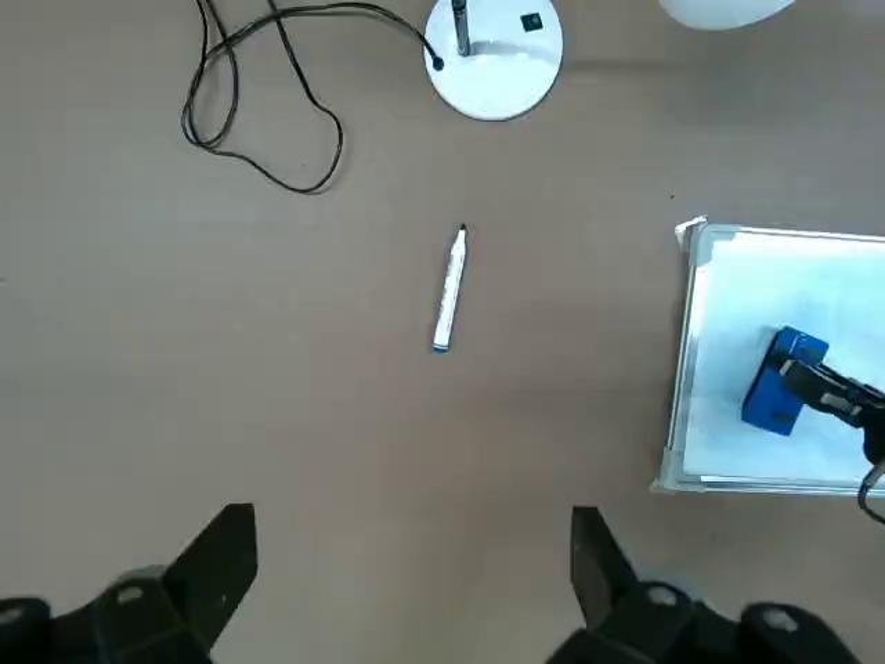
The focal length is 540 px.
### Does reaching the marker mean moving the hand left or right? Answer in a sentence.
The answer is right.

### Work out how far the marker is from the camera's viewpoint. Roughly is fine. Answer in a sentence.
I'd say 22 inches.

